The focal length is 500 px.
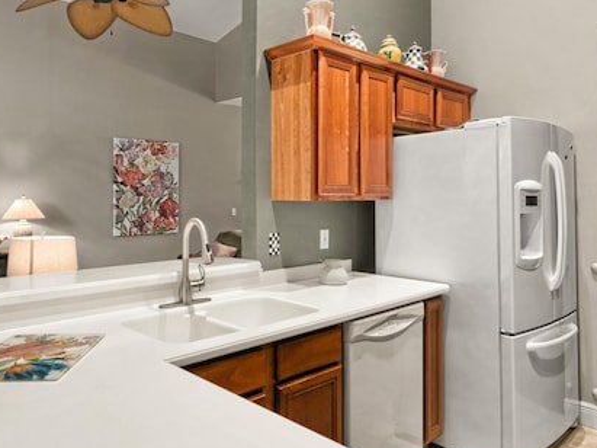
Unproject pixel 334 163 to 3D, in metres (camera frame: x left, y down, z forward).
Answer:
(-0.18, -0.30, 2.47)

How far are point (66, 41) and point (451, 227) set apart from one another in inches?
190

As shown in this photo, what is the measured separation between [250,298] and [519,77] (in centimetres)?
219

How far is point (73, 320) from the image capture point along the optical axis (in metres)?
1.94

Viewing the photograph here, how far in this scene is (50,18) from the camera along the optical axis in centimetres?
538

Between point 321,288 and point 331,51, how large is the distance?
1187 mm

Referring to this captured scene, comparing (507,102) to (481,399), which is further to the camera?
(507,102)

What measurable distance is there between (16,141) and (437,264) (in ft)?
14.8

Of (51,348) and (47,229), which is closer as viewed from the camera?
(51,348)

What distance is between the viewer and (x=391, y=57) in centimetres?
279

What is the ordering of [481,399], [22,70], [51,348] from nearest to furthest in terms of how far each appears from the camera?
1. [51,348]
2. [481,399]
3. [22,70]

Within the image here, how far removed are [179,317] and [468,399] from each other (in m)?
1.45

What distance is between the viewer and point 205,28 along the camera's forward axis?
6500mm

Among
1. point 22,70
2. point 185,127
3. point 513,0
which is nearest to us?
point 513,0

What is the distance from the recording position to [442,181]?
252 centimetres

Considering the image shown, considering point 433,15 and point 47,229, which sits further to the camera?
point 47,229

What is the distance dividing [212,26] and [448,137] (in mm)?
4904

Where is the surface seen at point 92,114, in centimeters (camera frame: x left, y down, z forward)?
(223, -121, 568)

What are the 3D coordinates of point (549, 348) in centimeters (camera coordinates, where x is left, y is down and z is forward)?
(-127, 63, 245)

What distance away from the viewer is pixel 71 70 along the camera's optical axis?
18.2 ft

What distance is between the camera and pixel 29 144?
5.30 metres

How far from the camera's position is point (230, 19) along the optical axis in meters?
6.42

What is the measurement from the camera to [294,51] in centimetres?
247
